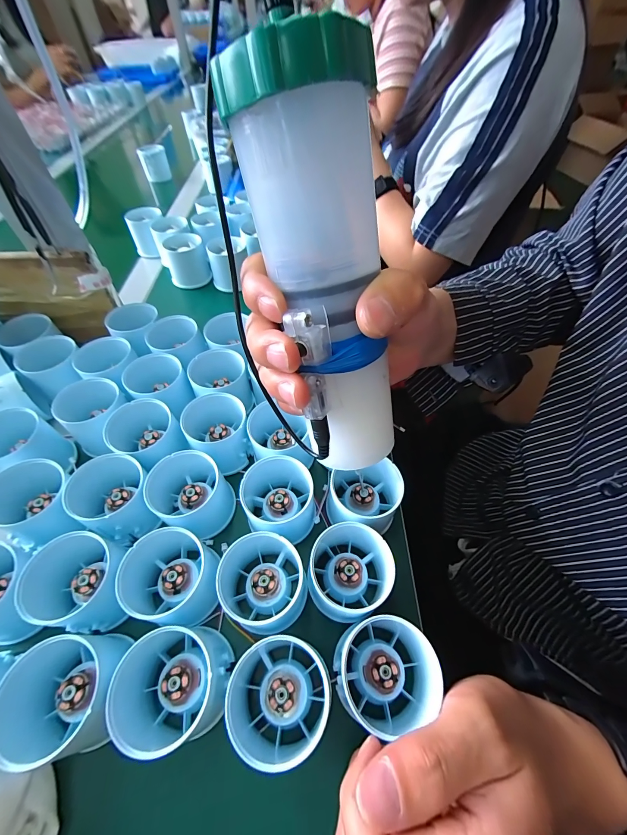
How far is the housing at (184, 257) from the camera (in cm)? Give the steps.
Edge pixels: (179, 232), (194, 289)
Real size ≈ 8.1 cm
Apparent size = √((194 − 179)² + (289 − 232)²) = 59 px
Focal length ≈ 330 px
Distance from the camera = focal length × real size ÷ apparent size = 330 × 8.1 ÷ 59 = 45.3 cm
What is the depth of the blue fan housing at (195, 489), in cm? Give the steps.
Edge pixels: (158, 462), (225, 529)
Real size ≈ 7.3 cm
Apparent size = √((225 − 158)² + (529 − 462)²) = 95 px
Distance from the camera = focal length × real size ÷ apparent size = 330 × 7.3 ÷ 95 = 25.4 cm
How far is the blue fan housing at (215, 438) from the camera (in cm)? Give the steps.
Edge pixels: (224, 393), (224, 475)
Real size ≈ 7.1 cm
Apparent size = 475 − 393 = 82 px
Distance from the camera = focal length × real size ÷ apparent size = 330 × 7.1 ÷ 82 = 28.6 cm
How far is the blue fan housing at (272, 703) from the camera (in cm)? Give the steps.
Edge pixels: (278, 635), (278, 774)
Real size ≈ 7.7 cm
Apparent size = 774 − 635 = 139 px
Distance from the camera = focal length × real size ÷ apparent size = 330 × 7.7 ÷ 139 = 18.3 cm
